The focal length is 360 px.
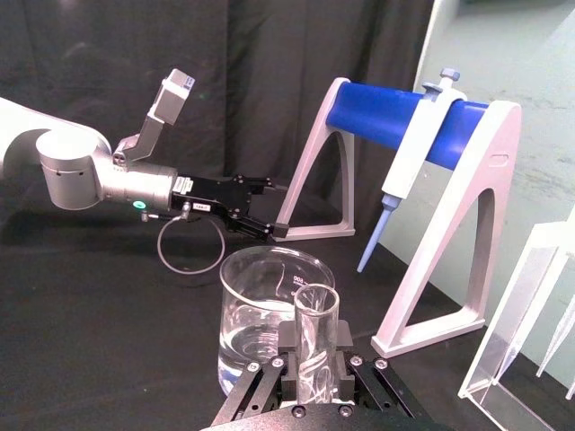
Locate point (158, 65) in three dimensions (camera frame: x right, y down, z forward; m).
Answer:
(-0.286, -0.335, 0.783)

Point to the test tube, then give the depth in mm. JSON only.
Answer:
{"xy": [314, 338], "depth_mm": 133}

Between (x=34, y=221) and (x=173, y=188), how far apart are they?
0.991 feet

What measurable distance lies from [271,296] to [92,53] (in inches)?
27.46

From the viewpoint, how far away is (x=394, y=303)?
38.7cm

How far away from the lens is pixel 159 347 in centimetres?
36.5

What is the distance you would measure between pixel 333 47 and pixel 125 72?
19.43 inches

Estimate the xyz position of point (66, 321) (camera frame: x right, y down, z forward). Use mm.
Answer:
(-241, 114, 382)

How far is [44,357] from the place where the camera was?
0.34 meters

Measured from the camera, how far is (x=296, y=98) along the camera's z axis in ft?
2.99

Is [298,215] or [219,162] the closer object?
[298,215]

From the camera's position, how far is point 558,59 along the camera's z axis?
25.28 inches

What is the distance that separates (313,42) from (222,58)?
0.23m

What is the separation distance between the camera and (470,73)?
0.81 metres

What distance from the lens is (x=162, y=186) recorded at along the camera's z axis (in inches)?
16.96

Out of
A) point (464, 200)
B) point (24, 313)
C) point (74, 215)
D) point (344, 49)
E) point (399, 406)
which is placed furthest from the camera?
point (344, 49)

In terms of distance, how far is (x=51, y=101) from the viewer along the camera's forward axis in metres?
0.76

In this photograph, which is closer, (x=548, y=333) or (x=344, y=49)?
(x=548, y=333)
